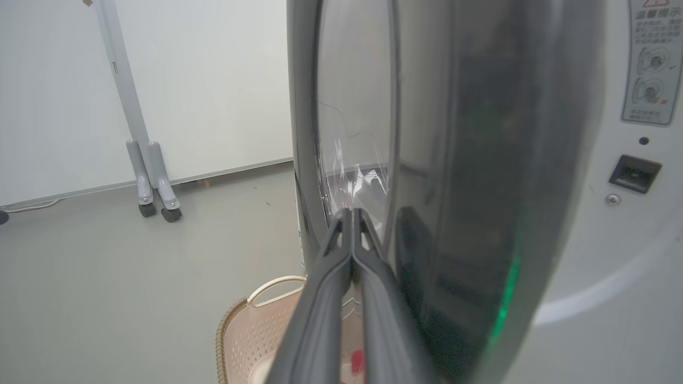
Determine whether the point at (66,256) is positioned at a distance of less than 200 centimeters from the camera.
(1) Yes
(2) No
(1) Yes
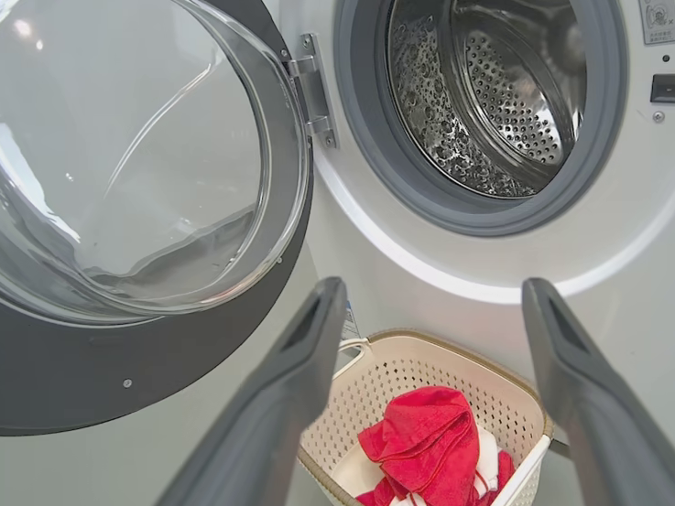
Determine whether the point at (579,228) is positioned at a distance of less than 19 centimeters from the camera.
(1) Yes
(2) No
(2) No
